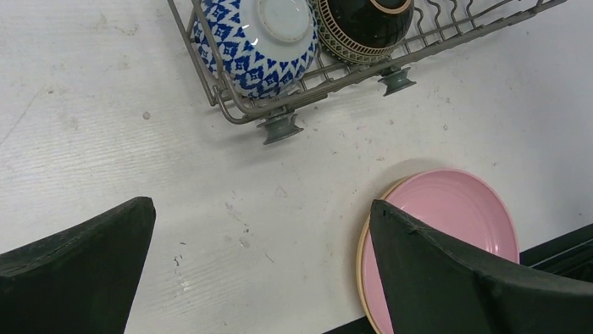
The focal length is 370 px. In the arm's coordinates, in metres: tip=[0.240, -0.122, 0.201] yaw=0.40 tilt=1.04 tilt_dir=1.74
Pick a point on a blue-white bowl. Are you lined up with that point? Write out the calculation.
Blue-white bowl: pixel (256, 7)
Spot straight below the gripper: (191, 205)
Error right in the image ≈ 0.035 m
Error up in the image ≈ 0.154 m
Image right, in the arm's axes = (cos(yaw), sin(yaw)) = (cos(0.40), sin(0.40)) = (0.921, 0.389)
Image up, in the arm's axes = (-sin(yaw), cos(yaw)) = (-0.389, 0.921)
Move = error right × image right + error up × image up = 0.035 × (0.921, 0.389) + 0.154 × (-0.389, 0.921) = (-0.028, 0.155) m
New position = tip + move = (0.240, -0.122) + (-0.028, 0.155) = (0.212, 0.033) m
Distance to move = √((-0.028)² + 0.155²) = 0.158 m
Lined up (within 0.02 m)? 0.158 ≥ 0.02, so no
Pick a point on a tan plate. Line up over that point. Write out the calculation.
Tan plate: pixel (358, 256)
Spot straight below the gripper: (191, 205)
Error right in the image ≈ 0.160 m
Error up in the image ≈ -0.049 m
Image right, in the arm's axes = (cos(yaw), sin(yaw)) = (cos(0.40), sin(0.40)) = (0.921, 0.389)
Image up, in the arm's axes = (-sin(yaw), cos(yaw)) = (-0.389, 0.921)
Move = error right × image right + error up × image up = 0.160 × (0.921, 0.389) + (-0.049) × (-0.389, 0.921) = (0.166, 0.017) m
New position = tip + move = (0.240, -0.122) + (0.166, 0.017) = (0.406, -0.105) m
Distance to move = √(0.166² + 0.017²) = 0.167 m
Lined up to begin with (within 0.02 m)? 0.167 ≥ 0.02, so no
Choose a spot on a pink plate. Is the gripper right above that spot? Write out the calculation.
Pink plate: pixel (446, 197)
Spot straight below the gripper: (191, 205)
Error right in the image ≈ 0.277 m
Error up in the image ≈ 0.011 m
Image right, in the arm's axes = (cos(yaw), sin(yaw)) = (cos(0.40), sin(0.40)) = (0.921, 0.389)
Image up, in the arm's axes = (-sin(yaw), cos(yaw)) = (-0.389, 0.921)
Move = error right × image right + error up × image up = 0.277 × (0.921, 0.389) + 0.011 × (-0.389, 0.921) = (0.251, 0.118) m
New position = tip + move = (0.240, -0.122) + (0.251, 0.118) = (0.491, -0.004) m
Distance to move = √(0.251² + 0.118²) = 0.277 m
Lined up (within 0.02 m)? 0.277 ≥ 0.02, so no
